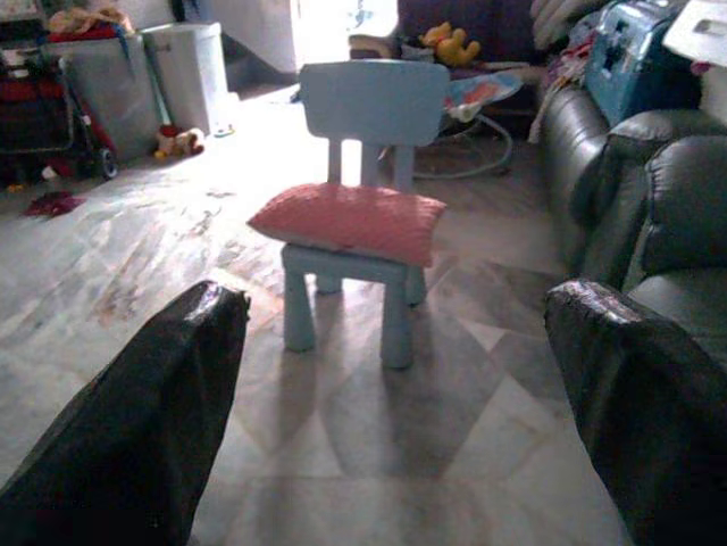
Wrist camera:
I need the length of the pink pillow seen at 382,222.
Around 35.2 centimeters
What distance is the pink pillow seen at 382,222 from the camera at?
Around 92.4 centimeters
